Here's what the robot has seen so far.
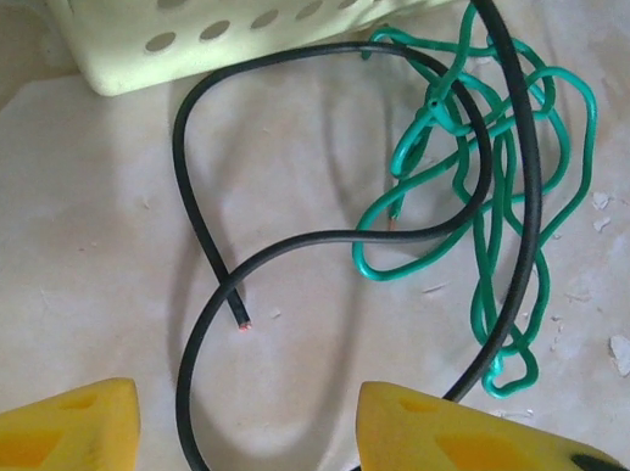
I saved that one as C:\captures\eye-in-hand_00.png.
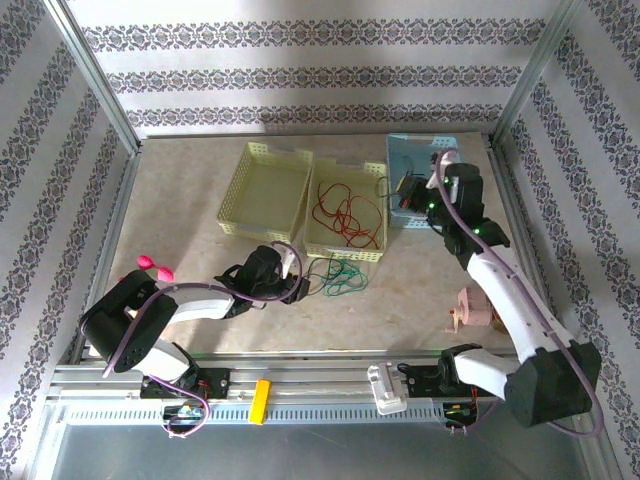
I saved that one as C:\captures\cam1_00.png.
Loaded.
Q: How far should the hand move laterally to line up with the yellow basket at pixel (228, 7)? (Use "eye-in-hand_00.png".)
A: The off-center distance of the yellow basket at pixel (228, 7) from the gripper centerline is 5 mm to the left.
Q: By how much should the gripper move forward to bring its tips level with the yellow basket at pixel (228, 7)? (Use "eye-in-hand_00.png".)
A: For the fingertips to be even with the yellow basket at pixel (228, 7), the arm must advance 50 mm.
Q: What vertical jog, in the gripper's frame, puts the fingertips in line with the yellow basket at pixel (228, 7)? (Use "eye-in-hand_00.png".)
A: Relative to where the jaws point in the wrist view, the yellow basket at pixel (228, 7) is 70 mm up.
